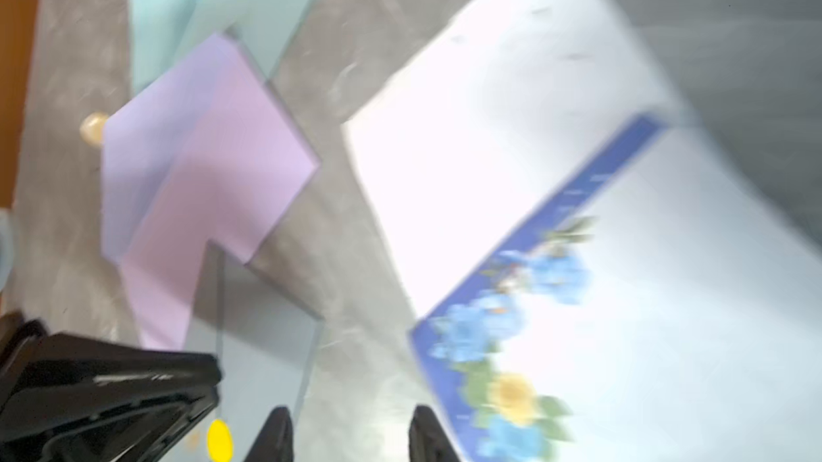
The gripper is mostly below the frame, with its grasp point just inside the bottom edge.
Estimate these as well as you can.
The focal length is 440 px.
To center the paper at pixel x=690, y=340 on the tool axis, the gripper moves 0.110 metres right and 0.021 metres down.
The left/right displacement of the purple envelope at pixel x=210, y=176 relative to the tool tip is 0.103 metres left.
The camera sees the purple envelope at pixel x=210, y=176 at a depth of 0.319 metres.
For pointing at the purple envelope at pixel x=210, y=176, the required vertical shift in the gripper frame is down.
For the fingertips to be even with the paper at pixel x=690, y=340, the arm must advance 0.045 metres.
